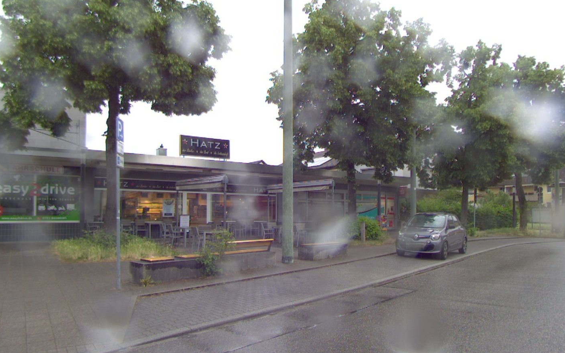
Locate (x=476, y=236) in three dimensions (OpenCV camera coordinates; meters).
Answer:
(10.98, 3.28, 22.85)

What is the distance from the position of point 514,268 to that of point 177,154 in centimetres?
1464

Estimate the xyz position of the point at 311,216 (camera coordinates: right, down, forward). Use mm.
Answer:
(1906, 2526, 26042)

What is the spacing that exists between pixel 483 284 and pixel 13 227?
57.9ft

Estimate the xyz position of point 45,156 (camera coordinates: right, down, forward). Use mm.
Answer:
(-10140, -833, 16528)

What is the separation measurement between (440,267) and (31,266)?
1082cm

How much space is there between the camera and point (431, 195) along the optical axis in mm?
34725

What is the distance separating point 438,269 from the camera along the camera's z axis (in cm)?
1082

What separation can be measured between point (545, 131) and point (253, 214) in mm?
19950

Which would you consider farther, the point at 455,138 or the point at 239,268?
the point at 455,138

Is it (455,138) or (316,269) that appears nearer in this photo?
(316,269)

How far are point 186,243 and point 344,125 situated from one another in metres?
9.57

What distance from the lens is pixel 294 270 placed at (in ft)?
32.7

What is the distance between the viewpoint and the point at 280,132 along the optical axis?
11.7m

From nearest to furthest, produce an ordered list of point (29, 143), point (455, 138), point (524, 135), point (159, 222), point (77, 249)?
point (77, 249) < point (29, 143) < point (159, 222) < point (455, 138) < point (524, 135)

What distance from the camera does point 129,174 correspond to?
63.6ft

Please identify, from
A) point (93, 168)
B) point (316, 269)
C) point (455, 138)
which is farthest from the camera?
point (455, 138)

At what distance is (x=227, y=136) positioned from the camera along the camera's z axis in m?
21.4

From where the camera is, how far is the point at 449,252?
48.6 feet

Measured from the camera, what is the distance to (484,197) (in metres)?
40.5

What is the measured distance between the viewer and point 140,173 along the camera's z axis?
774 inches

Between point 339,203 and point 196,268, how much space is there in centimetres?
1971

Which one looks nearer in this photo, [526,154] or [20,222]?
[20,222]
